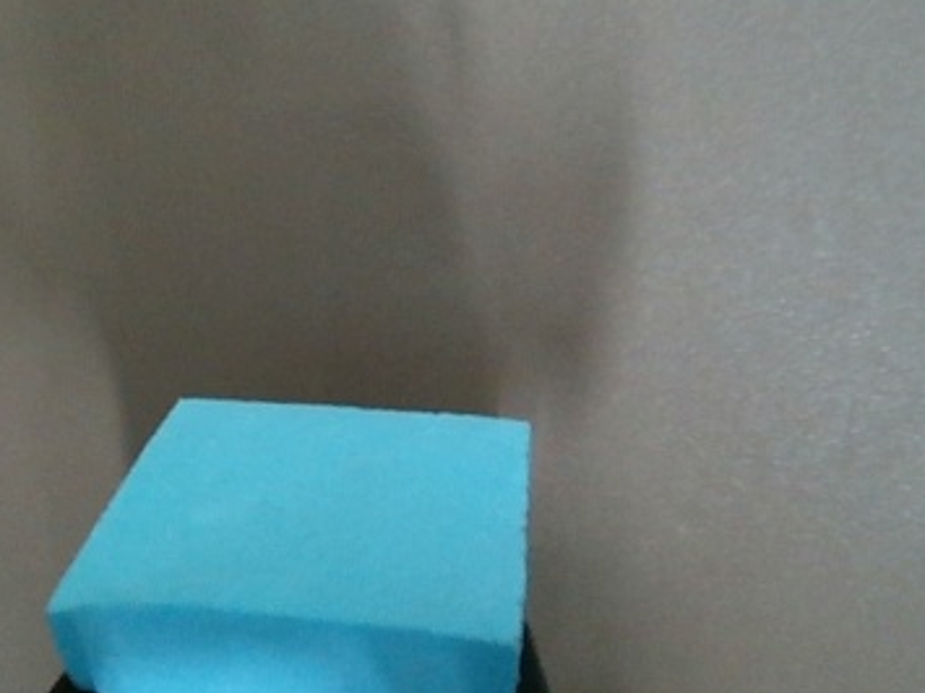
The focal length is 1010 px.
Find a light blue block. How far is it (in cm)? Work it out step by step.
Pixel: (293, 603)
Edges: (69, 668), (517, 668)
Size in pixels = 517 - 69 = 448 px
Actual size ≈ 5.4 cm
Depth = focal length × actual size / size in pixels = 1010 × 5.4 / 448 = 12.2 cm
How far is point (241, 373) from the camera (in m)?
0.199
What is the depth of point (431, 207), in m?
0.182
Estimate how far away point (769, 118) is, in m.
0.167
